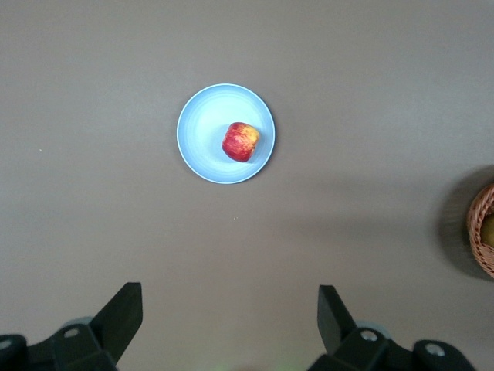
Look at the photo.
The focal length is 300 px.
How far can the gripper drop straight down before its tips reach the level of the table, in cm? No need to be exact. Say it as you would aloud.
forty-eight centimetres
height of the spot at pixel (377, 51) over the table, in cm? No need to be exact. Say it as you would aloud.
zero centimetres
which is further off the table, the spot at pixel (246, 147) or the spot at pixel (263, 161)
the spot at pixel (246, 147)
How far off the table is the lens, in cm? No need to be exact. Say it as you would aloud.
sixty-three centimetres
